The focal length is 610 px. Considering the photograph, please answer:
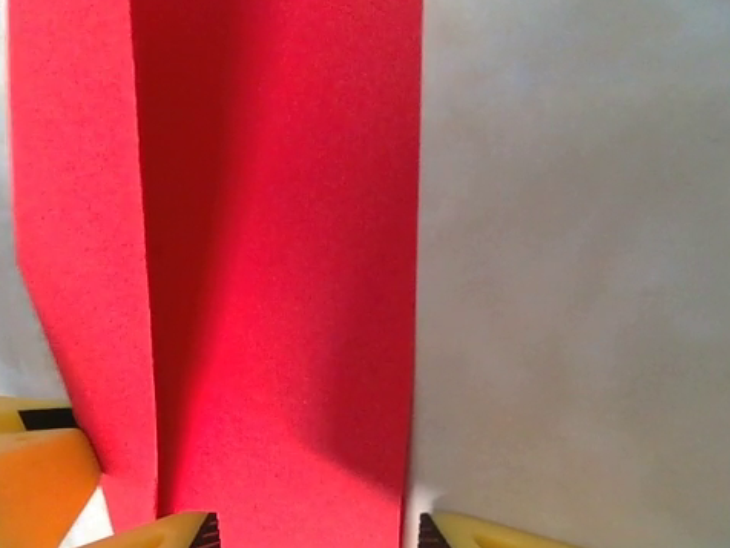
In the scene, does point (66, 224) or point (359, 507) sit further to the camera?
point (66, 224)

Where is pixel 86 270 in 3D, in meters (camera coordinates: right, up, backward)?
(-0.059, 0.001, -0.124)

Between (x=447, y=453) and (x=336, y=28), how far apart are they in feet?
0.191

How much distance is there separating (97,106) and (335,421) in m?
0.071

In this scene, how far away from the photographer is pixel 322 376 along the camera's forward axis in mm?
95

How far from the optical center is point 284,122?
8.5cm

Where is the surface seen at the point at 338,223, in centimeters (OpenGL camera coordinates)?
(-0.4, 0.7, -8.4)

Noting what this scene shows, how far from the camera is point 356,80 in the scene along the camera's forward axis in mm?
77

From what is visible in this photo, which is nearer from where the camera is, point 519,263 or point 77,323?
point 519,263

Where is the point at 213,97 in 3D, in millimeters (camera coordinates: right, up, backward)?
(-23, 27, -92)

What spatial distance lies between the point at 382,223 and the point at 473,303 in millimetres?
16

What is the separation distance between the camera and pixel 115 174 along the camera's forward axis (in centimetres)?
11.1

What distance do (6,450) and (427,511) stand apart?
0.092 metres

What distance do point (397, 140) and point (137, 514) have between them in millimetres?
120

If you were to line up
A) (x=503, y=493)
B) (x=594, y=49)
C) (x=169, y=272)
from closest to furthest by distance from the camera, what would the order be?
(x=594, y=49)
(x=503, y=493)
(x=169, y=272)

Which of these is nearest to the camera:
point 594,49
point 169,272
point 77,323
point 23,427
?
point 594,49

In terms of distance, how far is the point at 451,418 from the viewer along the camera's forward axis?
83 mm

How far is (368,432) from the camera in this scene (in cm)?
9.3

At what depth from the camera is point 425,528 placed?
88 millimetres

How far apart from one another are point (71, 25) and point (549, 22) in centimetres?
8.5

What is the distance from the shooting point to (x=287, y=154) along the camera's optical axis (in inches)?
3.41

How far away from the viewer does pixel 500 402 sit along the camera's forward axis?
0.254 ft

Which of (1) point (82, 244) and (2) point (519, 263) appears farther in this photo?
(1) point (82, 244)
